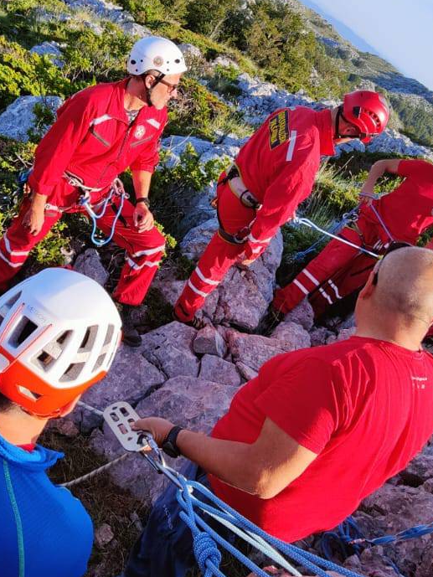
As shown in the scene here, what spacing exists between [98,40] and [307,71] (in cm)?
3042

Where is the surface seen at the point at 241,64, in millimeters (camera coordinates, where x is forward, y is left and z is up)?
(29851, -1240, 11752)

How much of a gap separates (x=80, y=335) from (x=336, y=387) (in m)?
1.05

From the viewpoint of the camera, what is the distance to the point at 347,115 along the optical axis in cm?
560

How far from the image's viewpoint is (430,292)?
103 inches

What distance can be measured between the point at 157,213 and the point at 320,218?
3.12 meters

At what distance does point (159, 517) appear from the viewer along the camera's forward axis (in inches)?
127

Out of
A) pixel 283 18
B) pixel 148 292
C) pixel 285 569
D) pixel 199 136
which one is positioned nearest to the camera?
pixel 285 569

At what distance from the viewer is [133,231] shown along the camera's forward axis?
19.3 feet

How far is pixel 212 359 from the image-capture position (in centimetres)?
575

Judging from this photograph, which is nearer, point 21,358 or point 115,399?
point 21,358

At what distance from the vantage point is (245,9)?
4219 centimetres

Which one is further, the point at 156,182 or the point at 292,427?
the point at 156,182

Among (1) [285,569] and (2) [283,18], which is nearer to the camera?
(1) [285,569]

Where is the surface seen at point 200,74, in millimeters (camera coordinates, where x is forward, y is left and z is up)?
(20568, 610, 7776)

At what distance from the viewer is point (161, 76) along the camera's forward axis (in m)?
5.03

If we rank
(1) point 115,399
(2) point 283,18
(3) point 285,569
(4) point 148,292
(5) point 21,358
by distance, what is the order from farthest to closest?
(2) point 283,18 > (4) point 148,292 > (1) point 115,399 > (3) point 285,569 > (5) point 21,358

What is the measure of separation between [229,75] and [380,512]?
19.8 metres

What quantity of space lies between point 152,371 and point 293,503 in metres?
2.69

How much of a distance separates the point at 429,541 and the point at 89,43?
14012mm

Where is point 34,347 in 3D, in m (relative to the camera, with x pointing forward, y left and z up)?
(2.23, 0.70, -0.22)

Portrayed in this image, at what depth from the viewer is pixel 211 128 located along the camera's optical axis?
1266 centimetres

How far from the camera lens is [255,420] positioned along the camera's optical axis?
2815mm
